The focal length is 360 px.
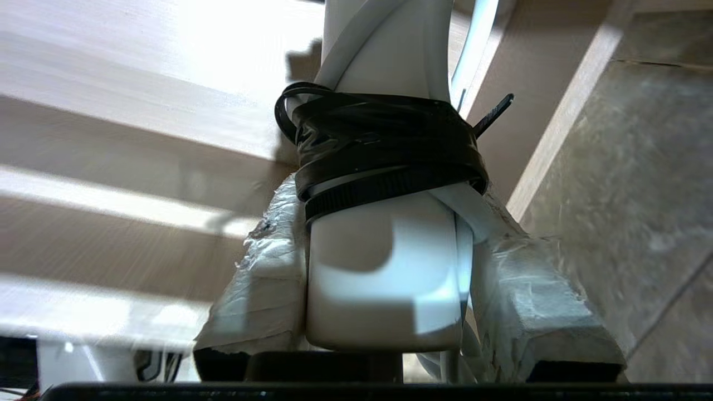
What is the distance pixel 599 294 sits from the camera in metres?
0.317

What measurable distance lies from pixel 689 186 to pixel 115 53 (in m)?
0.456

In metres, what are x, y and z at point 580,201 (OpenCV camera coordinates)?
(0.220, -0.001, 0.350)

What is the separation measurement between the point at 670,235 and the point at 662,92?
0.120 metres

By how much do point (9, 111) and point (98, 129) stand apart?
0.199 feet

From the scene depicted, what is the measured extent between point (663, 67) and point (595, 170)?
0.098m

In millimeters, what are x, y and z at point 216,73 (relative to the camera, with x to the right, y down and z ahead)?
(-119, -108, 298)

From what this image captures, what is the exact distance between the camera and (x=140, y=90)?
11.64 inches

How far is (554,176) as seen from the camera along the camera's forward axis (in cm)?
38.6

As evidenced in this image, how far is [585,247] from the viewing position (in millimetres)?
338

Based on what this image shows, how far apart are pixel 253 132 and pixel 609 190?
13.02 inches

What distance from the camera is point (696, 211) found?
0.257 metres

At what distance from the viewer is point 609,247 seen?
0.315 m

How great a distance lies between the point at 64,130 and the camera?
0.283 metres

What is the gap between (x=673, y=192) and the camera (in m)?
0.273

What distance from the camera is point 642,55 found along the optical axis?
31.3cm

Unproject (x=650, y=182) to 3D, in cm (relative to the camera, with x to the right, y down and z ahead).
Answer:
(24.1, -1.6, 29.1)

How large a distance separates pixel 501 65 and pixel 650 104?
0.130 meters
